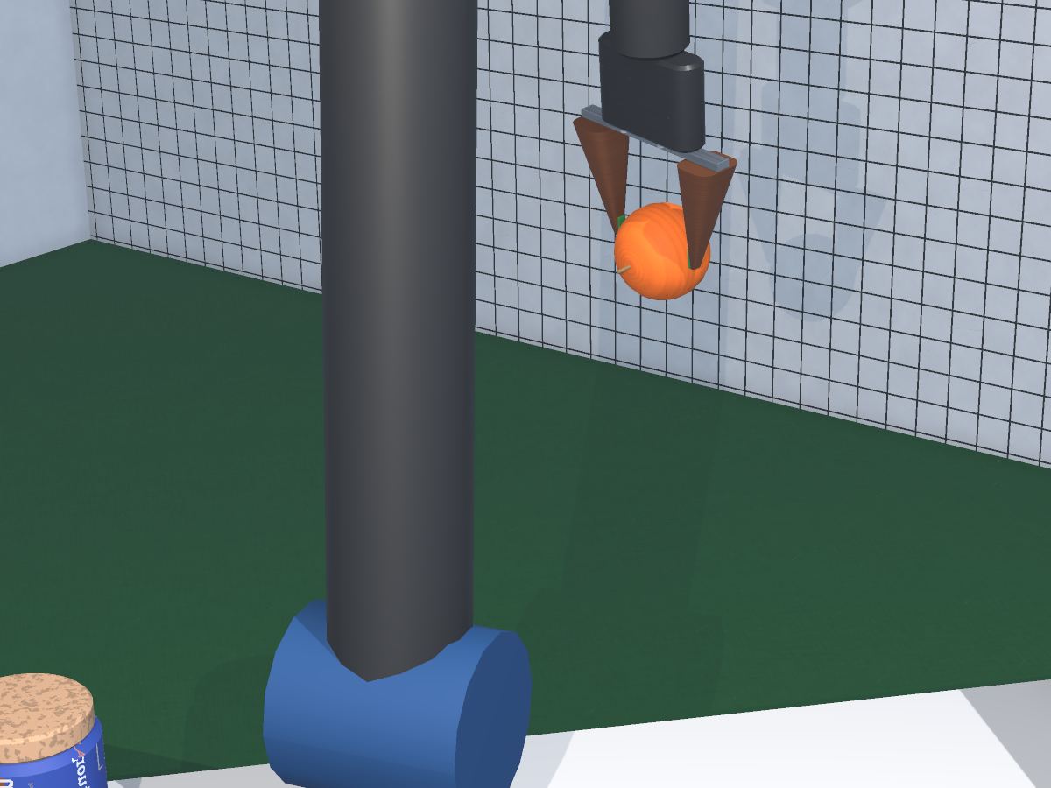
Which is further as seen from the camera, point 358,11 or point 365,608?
point 365,608

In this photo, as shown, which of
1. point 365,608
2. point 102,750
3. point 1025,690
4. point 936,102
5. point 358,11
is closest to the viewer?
point 358,11

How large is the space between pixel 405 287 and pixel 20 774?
35.1 cm

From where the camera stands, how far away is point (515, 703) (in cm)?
116.1

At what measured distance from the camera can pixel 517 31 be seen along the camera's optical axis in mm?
3943

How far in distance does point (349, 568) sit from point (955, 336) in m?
2.595

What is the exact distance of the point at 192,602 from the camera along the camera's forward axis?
3133 mm

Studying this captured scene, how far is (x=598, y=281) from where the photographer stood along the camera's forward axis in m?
3.995

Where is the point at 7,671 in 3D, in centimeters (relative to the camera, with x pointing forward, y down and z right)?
(294.7, 37.0, -69.0)

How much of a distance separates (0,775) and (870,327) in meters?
2.651

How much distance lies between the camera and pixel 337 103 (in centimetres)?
104.1

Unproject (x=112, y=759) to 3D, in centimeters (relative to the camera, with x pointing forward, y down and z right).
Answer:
(272.5, 45.0, -50.8)

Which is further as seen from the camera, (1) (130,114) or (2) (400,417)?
(1) (130,114)

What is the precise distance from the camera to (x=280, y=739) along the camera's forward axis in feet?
3.708

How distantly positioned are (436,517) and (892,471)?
252.3cm

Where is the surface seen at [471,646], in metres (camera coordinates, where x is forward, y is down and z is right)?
(1.115, 0.127, -0.027)

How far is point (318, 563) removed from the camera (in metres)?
3.249

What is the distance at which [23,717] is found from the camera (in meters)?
1.195

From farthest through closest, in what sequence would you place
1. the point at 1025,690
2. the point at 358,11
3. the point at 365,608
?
the point at 1025,690 → the point at 365,608 → the point at 358,11

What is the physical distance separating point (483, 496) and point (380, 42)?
2.471 m

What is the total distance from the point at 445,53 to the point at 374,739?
1.125 ft

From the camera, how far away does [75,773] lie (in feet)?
3.910

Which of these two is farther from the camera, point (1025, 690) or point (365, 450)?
point (1025, 690)
